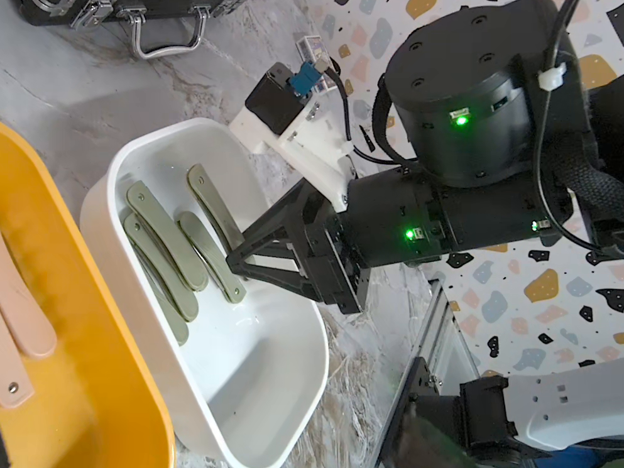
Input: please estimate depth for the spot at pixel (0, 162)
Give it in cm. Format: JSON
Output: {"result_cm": 20.6}
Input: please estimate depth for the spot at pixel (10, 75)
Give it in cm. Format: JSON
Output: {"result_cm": 26.0}
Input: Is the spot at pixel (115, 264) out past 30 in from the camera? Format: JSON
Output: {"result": false}
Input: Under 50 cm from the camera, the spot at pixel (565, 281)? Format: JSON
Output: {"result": false}
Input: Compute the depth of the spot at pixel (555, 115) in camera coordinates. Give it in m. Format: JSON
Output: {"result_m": 0.212}
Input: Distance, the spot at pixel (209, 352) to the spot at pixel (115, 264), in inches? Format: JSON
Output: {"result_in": 5.3}
